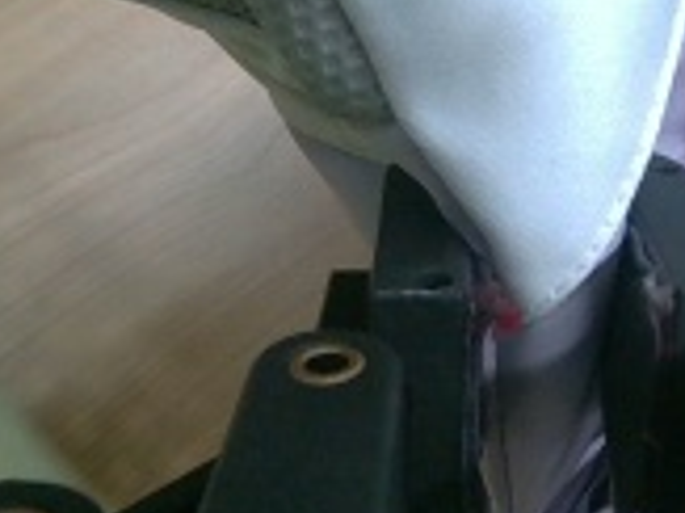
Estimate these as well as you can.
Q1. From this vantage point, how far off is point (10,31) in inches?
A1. 10.6

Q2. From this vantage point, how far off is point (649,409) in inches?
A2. 2.9

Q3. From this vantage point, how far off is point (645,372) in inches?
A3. 3.0

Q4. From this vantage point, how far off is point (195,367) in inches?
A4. 9.6

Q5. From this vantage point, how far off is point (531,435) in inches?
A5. 3.7

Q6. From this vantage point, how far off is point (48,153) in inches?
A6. 10.1

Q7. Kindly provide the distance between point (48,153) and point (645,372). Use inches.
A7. 8.4

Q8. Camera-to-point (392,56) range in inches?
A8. 3.1

